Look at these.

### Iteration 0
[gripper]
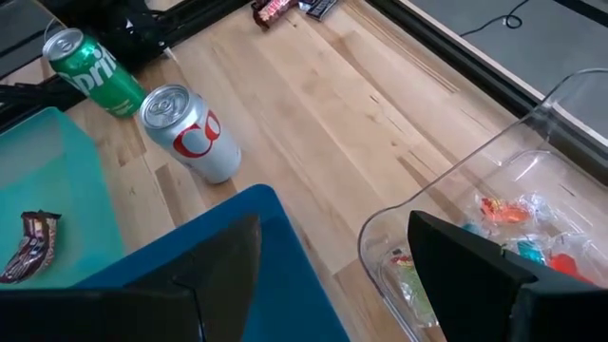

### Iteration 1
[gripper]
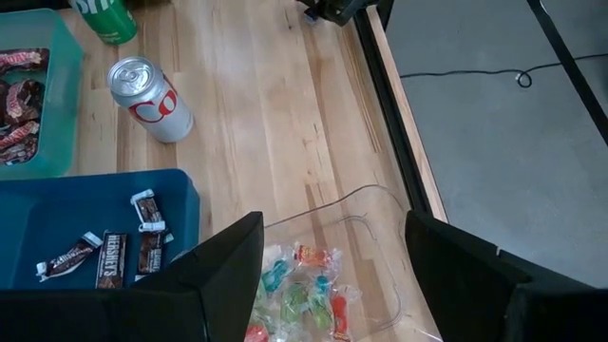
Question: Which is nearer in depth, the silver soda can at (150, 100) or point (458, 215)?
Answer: the silver soda can at (150, 100)

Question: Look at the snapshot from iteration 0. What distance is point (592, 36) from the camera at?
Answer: ~1371 millimetres

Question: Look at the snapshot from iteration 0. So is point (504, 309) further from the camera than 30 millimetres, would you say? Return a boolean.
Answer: true

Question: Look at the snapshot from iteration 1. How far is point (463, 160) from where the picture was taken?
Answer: ~1377 millimetres

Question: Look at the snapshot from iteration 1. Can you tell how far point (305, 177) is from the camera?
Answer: ~446 millimetres

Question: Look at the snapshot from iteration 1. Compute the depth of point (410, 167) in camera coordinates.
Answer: ~441 millimetres

